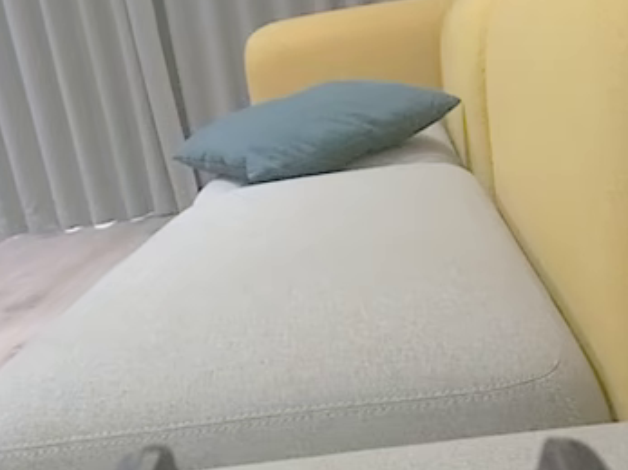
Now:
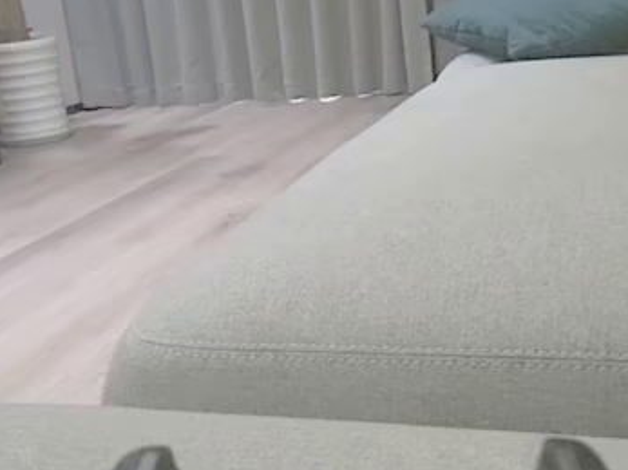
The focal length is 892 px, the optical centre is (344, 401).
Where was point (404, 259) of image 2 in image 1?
[155, 360]
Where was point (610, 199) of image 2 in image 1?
[311, 295]
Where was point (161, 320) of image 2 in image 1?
out of view
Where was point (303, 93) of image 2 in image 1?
[77, 222]
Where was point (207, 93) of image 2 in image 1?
out of view
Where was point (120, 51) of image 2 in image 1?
out of view
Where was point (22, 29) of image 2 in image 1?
out of view
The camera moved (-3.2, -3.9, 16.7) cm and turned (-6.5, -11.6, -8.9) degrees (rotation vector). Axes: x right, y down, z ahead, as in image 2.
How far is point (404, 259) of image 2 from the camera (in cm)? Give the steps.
Match in image 1: (155, 360)
Lens distortion: small
Without the rotation = (155, 360) rotated by (6.5, 11.6, 8.9) degrees = (353, 245)
Shift in x = 353 − 404 = -51 px
Pixels from centre = 353 − 344 = 9 px
Depth = (focal length × move right − pixels from centre × move ahead) ÷ shift = (892 × (-3.2) − 9 × 16.7) ÷ (-51) = (-2854.4 − 150.3) ÷ (-51) = -3004.7 ÷ (-51) = 58.9 cm
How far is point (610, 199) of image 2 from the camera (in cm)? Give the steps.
Match in image 1: (311, 295)
Lens distortion: small
Without the rotation = (311, 295) rotated by (6.5, 11.6, 8.9) degrees = (519, 199)
Shift in x = 519 − 610 = -91 px
Pixels from centre = 519 − 344 = 175 px
Depth = (focal length × move right − pixels from centre × move ahead) ÷ shift = (892 × (-3.2) − 175 × 16.7) ÷ (-91) = (-2854.4 − 2922.5) ÷ (-91) = -5776.9 ÷ (-91) = 63.5 cm
